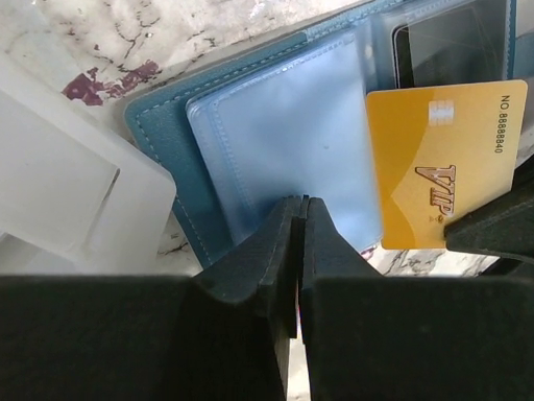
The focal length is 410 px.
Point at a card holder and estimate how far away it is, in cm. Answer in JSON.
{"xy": [171, 125], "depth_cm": 11.9}
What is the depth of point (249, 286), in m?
0.072
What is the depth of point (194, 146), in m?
0.125
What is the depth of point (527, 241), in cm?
17.0
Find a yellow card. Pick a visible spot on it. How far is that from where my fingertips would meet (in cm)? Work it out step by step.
Where the fingertips would meet: at (302, 207), depth ≈ 14.9 cm
Yellow card: at (442, 161), depth ≈ 15.9 cm
Forward = object depth − fingertip depth = 15.9 − 14.9 = 1.0 cm
Right of the fingertips ≈ 5.4 cm
Down from the fingertips ≈ -1.7 cm
Straight-line distance = √(forward² + right² + down²) = √(1.0² + 5.4² + (-1.7)²) = 5.7 cm
